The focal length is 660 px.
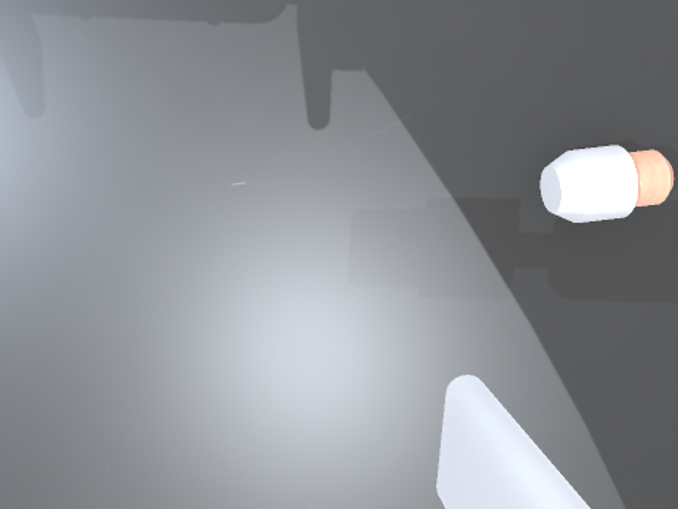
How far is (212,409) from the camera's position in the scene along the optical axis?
24.1 cm

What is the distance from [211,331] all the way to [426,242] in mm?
82

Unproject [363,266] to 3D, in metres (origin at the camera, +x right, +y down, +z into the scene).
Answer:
(0.008, 0.004, 0.236)

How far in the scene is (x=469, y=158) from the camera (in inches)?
9.11

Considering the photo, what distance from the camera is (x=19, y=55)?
20.2cm

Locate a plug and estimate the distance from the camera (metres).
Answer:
(605, 183), 0.215 metres

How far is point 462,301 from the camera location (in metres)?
0.24

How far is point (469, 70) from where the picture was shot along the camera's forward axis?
0.22m

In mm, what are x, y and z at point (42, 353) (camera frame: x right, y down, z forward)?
(-107, 36, 227)

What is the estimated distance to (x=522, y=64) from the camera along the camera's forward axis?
0.742 feet

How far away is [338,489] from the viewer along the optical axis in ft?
0.84

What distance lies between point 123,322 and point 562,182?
0.15m

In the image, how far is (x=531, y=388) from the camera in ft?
0.84
